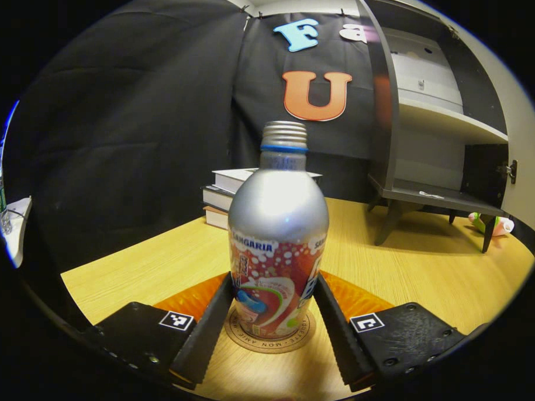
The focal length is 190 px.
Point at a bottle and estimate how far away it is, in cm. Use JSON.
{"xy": [278, 213], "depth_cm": 8.6}
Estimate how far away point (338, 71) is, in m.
0.633
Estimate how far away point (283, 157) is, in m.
0.094
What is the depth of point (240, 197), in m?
0.098
